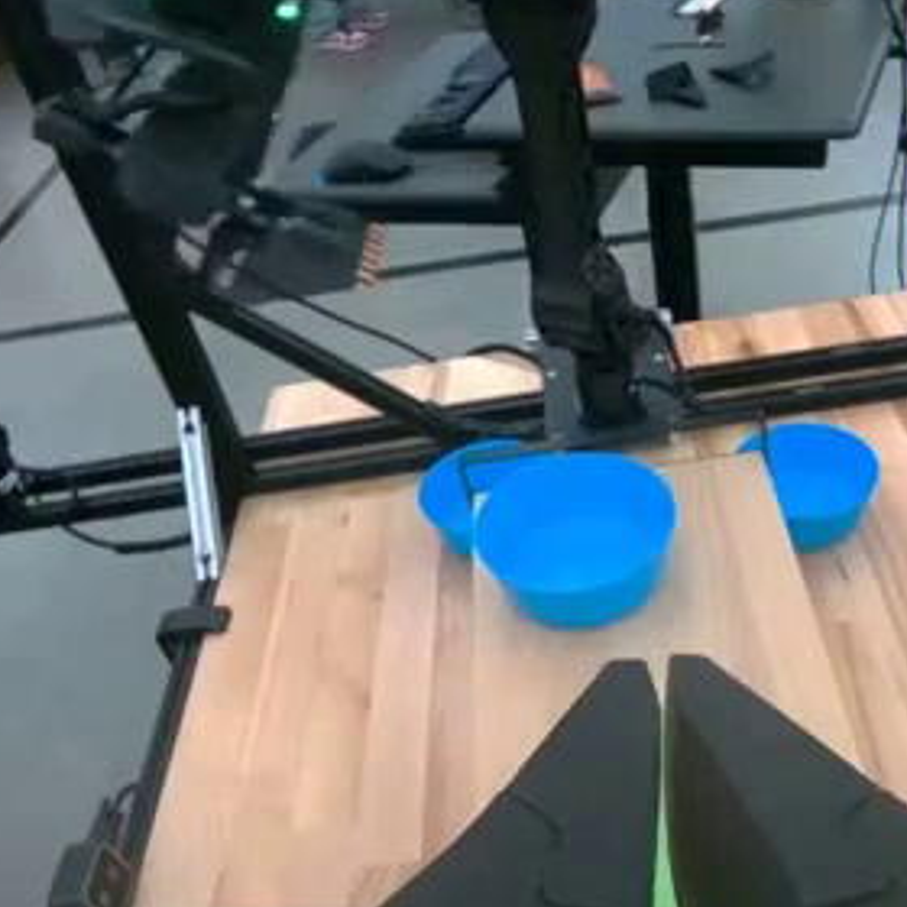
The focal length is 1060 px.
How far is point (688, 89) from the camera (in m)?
1.19
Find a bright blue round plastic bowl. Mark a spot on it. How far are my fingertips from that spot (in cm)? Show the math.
Where the fingertips would meet: at (662, 702), depth ≈ 10.9 cm
Bright blue round plastic bowl: at (581, 516), depth ≈ 64.4 cm
Ahead = object depth - fingertip depth = 64.4 - 10.9 = 53.5 cm
Right of the fingertips ≈ 0.2 cm
Down from the fingertips ≈ -2.2 cm
Straight-line distance = √(ahead² + right² + down²) = √(53.5² + 0.2² + (-2.2)²) = 53.5 cm
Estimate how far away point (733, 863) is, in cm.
7.8
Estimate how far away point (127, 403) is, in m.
2.71
